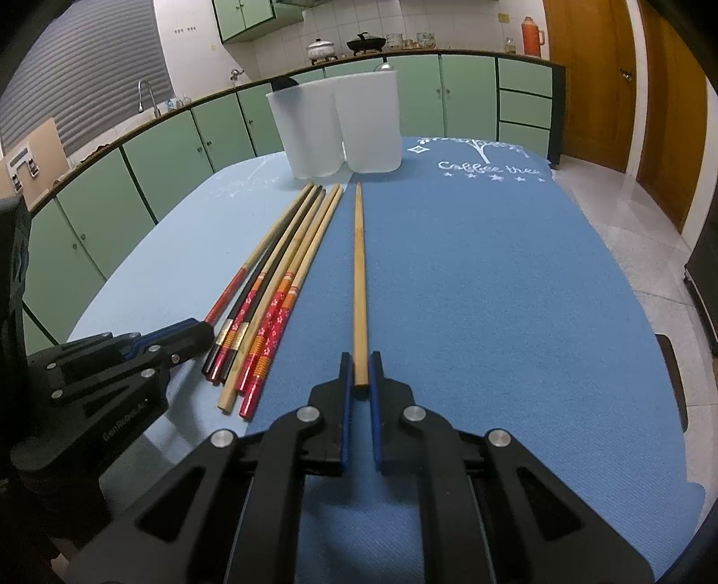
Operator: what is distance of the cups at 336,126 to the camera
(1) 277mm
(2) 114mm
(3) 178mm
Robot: (1) 277mm
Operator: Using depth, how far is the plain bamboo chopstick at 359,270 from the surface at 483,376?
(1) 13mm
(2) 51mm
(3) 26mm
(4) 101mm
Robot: (4) 101mm
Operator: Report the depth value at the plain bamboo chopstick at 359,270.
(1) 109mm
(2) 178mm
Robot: (2) 178mm
